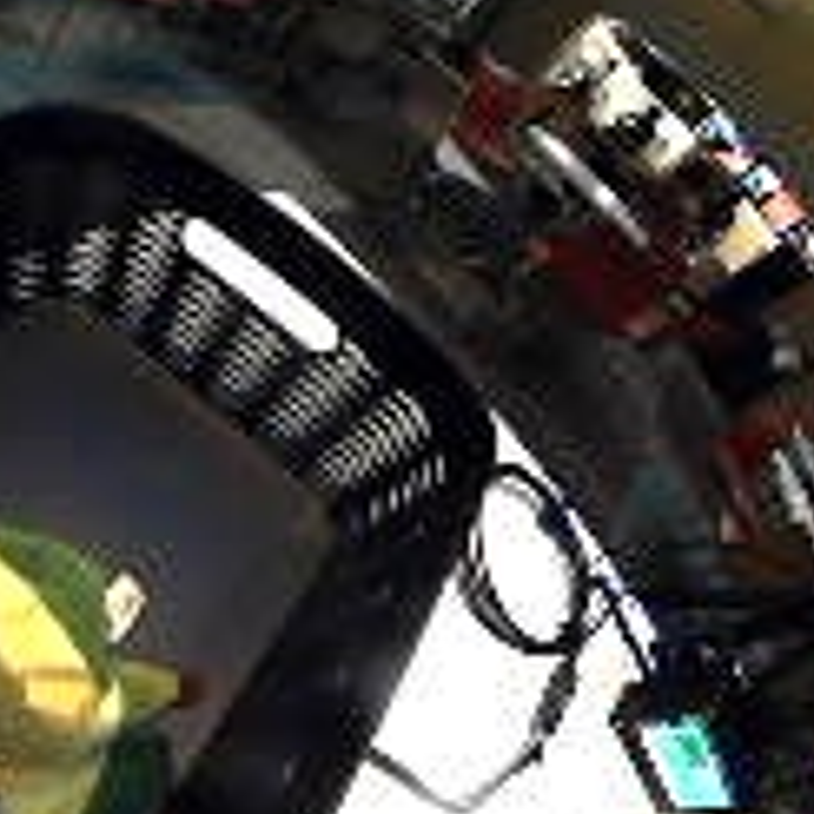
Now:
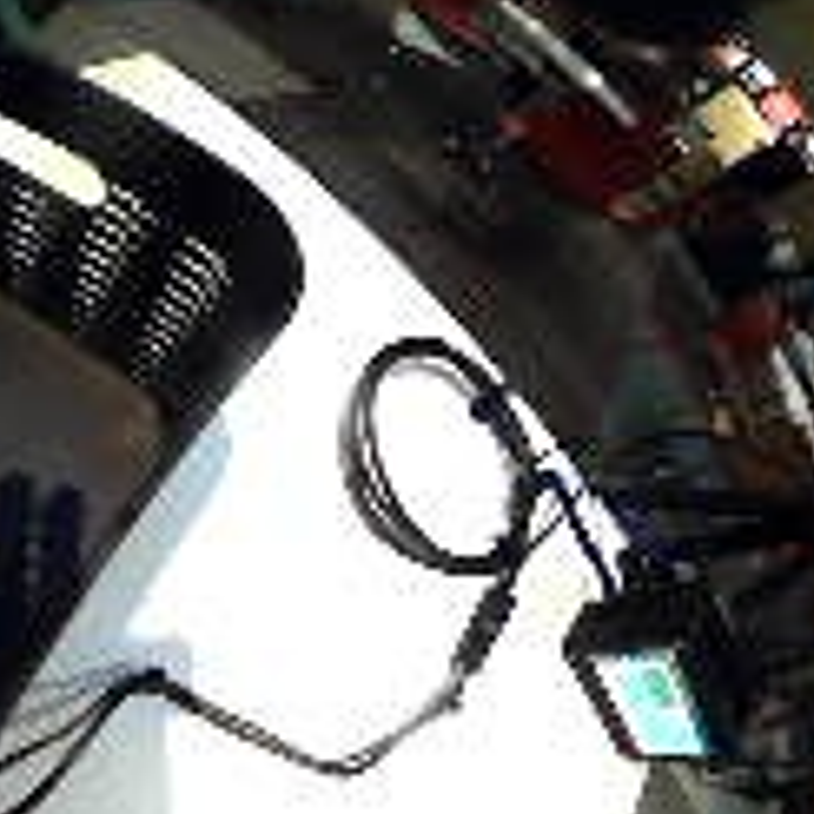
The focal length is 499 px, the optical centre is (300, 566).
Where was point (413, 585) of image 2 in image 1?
[503, 662]
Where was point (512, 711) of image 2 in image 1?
[576, 769]
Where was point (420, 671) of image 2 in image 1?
[512, 728]
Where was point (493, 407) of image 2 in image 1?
[556, 519]
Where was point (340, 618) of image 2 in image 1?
[453, 685]
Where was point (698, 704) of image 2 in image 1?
[724, 762]
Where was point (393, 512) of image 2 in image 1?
[493, 602]
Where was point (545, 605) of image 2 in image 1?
[599, 682]
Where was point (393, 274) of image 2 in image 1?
hidden
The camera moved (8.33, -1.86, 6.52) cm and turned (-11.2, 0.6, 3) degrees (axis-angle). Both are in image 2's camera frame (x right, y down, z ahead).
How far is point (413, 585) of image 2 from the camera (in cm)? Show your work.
Match in image 1: (503, 662)
Lens distortion: too large to triangulate
Estimated depth ≈ 30.7 cm
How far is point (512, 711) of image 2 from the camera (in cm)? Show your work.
Match in image 1: (576, 769)
Lens distortion: too large to triangulate
Estimated depth ≈ 32.7 cm
